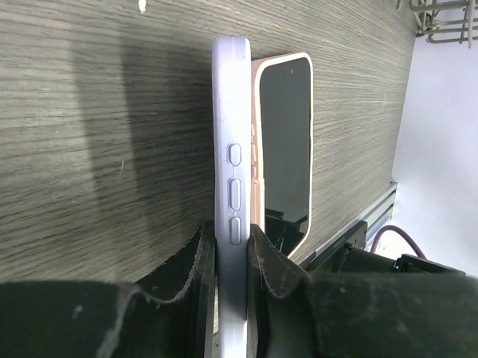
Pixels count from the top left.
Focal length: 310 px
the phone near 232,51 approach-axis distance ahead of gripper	12 mm
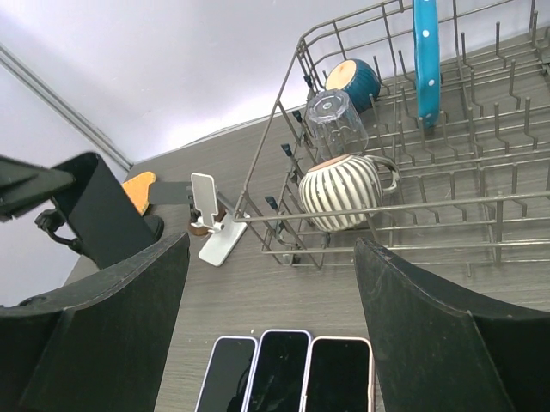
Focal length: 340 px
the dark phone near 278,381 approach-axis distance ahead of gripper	13 mm
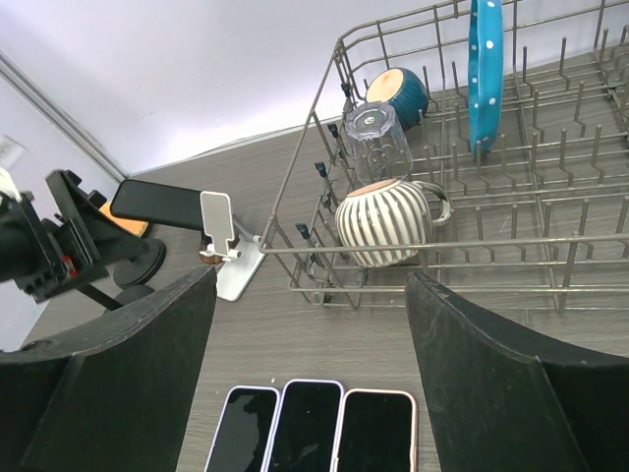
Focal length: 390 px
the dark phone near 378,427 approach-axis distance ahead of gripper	14 mm
